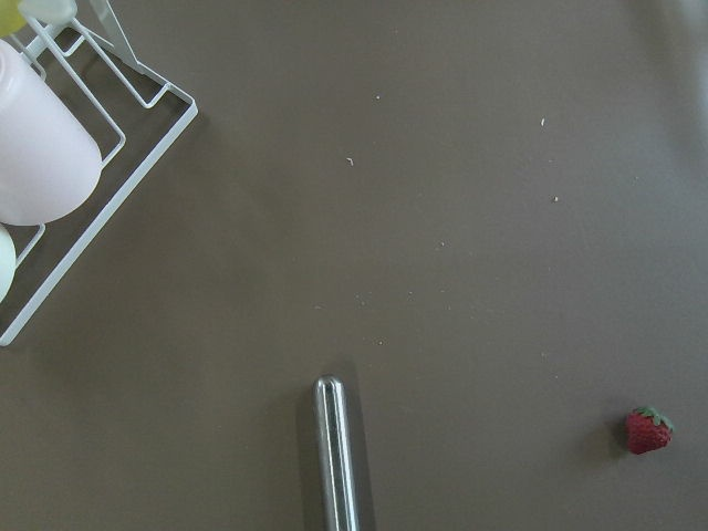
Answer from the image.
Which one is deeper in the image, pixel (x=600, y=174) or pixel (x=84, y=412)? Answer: Pixel (x=600, y=174)
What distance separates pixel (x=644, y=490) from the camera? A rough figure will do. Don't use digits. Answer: Sixteen inches
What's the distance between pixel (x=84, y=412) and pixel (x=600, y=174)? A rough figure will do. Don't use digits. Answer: Eighteen inches
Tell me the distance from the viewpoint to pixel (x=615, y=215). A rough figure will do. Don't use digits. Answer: Seventeen inches
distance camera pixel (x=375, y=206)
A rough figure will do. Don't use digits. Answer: Sixteen inches
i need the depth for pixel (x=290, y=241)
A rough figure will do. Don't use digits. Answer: Sixteen inches
